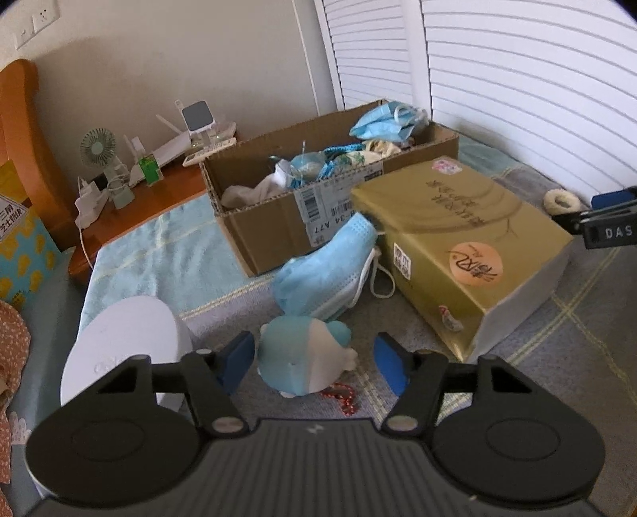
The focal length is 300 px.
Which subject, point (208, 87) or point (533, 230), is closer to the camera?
point (533, 230)

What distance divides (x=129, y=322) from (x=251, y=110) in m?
0.849

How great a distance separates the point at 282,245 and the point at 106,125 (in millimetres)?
823

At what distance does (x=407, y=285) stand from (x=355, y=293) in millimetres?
34

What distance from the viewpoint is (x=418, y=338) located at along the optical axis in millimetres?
178

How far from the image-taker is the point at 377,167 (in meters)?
0.219

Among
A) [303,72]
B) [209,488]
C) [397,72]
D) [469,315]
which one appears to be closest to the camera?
[209,488]

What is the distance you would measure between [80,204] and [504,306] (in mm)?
840

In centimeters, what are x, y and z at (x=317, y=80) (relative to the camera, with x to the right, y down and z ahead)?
(0.4, -59.0, 80.0)

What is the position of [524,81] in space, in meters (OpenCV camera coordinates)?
(0.255, -0.227, 0.240)

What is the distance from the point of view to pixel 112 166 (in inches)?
21.77

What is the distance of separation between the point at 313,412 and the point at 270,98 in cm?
90.1

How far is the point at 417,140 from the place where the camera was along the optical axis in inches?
10.85

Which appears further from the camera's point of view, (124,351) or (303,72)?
(303,72)

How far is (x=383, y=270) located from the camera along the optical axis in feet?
0.658

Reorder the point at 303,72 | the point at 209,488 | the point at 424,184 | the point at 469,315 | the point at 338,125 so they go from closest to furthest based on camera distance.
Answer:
1. the point at 209,488
2. the point at 469,315
3. the point at 424,184
4. the point at 338,125
5. the point at 303,72

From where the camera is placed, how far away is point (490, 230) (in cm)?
14.7

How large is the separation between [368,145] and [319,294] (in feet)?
0.655

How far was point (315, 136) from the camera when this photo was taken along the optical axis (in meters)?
0.318

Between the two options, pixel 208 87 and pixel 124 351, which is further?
pixel 208 87

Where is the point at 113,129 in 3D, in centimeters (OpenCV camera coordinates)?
(-59.9, -41.0, 65.5)

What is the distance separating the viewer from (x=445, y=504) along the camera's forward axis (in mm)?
35

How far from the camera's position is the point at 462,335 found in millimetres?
142
